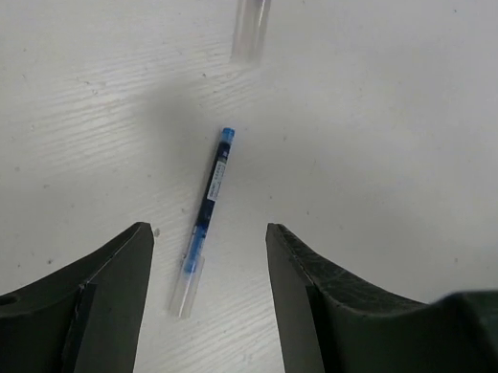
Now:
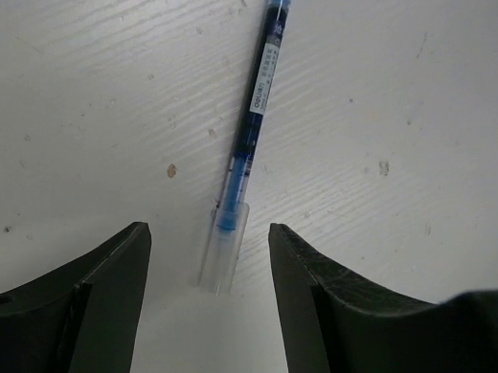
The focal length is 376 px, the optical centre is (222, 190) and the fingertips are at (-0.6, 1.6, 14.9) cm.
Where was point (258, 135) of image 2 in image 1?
[211, 213]
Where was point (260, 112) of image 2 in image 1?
[213, 199]
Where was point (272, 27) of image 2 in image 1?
[221, 152]
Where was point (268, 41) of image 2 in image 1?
[219, 160]
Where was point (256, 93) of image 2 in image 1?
[211, 188]
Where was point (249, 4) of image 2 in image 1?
[208, 139]
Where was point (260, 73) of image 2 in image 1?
[214, 177]
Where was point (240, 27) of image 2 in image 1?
[202, 151]
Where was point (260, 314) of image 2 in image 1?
[210, 337]
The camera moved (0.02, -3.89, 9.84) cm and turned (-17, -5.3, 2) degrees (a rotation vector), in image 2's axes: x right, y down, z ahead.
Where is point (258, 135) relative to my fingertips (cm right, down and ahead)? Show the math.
Same point in image 1: (211, 213)
Lens distortion: small
With the camera's turn undone = (211, 213) rotated by (17, 5.3, -2) degrees = (245, 99)
Shift in y = 99 − 135 = -36 px
Pixels from centre = 99 − 190 = -91 px
Depth = (focal length × move down − pixels from centre × move ahead) / shift = (376 × (-3.89) − (-91) × 9.84) / (-36) = (-1462.64 − (-895.44)) / (-36) = -567.2 / (-36) = 15.8 cm
Right of the camera = (x − centre x) × depth / focal length = (258 − 222) × 15.8 / 376 = 1.5 cm
Down from the camera = (y − centre y) × depth / focal length = (135 − 190) × 15.8 / 376 = -2.3 cm
From the fingertips = (right, down, depth) − fingertips = (1.5, -2.3, 15.8) − (-0.6, 1.6, 14.9) = (2.1, -3.9, 0.9) cm
Is that point where the fingertips would close? no
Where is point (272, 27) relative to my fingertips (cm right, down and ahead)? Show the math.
Same point in image 1: (221, 152)
Lens distortion: small, but there's too little parallax to triangulate reliably
Estimated depth ≈ 15.8 cm
Right of the camera = (x − centre x) × depth / focal length = (272 − 222) × 15.8 / 376 = 2.1 cm
Down from the camera = (y − centre y) × depth / focal length = (27 − 190) × 15.8 / 376 = -6.8 cm
From the fingertips = (right, down, depth) − fingertips = (2.1, -6.8, 15.8) − (-0.6, 1.6, 14.9) = (2.7, -8.4, 0.9) cm
Is that point where the fingertips would close? no
